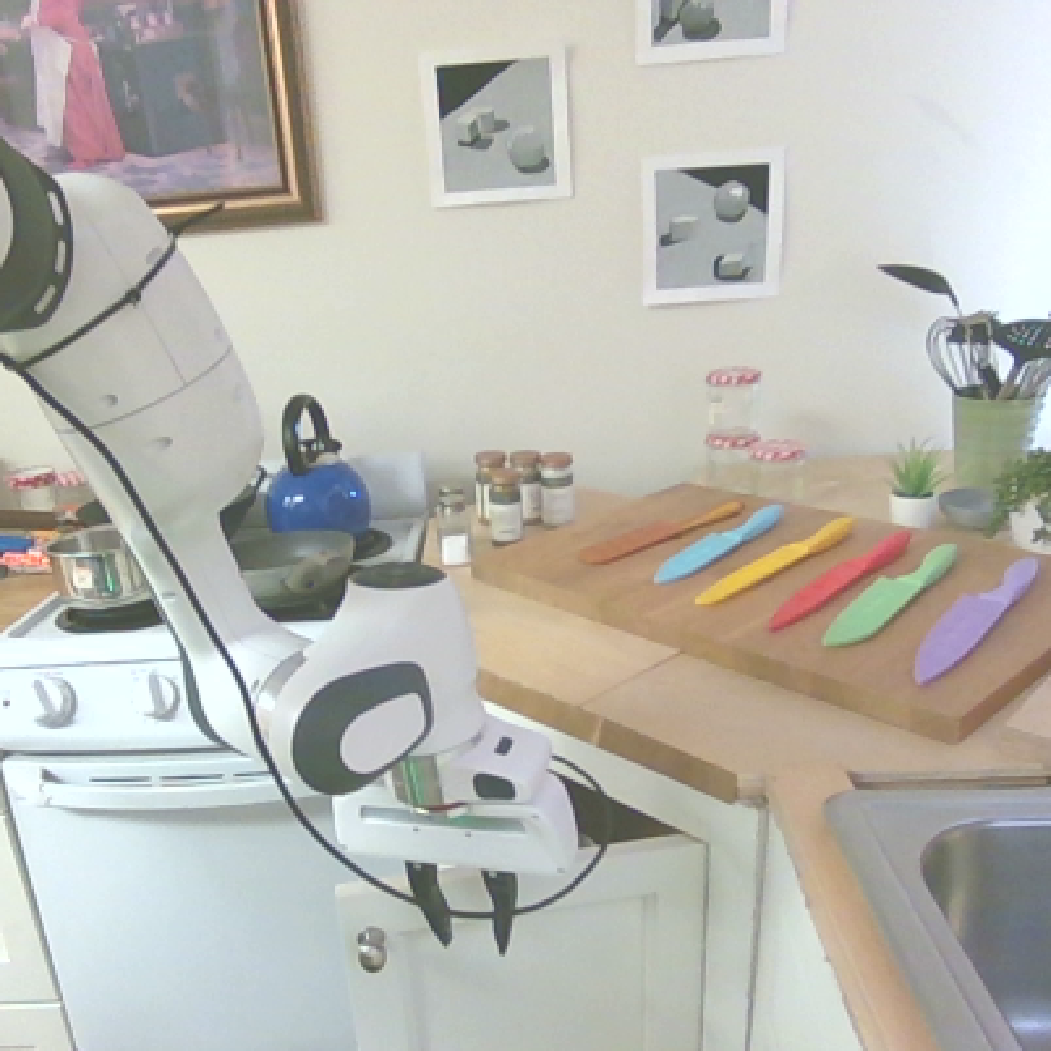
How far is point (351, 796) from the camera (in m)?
0.829
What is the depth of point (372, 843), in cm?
84.5
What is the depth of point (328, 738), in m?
0.657
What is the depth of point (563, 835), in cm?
77.3
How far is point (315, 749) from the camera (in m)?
0.658
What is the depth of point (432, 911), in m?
0.867
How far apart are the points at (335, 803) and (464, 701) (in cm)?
16.5
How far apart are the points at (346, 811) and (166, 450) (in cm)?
39.3
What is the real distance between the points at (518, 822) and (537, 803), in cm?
3.4
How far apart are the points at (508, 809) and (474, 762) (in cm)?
5.1
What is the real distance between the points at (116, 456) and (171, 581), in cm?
15.4
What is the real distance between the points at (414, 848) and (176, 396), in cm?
43.8
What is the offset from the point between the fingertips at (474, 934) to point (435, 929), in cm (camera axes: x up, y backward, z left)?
0.5, 0.0, 3.4
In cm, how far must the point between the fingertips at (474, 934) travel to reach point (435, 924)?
3.5
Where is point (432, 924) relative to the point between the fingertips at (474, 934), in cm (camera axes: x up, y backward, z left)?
1.0, 0.2, 3.6
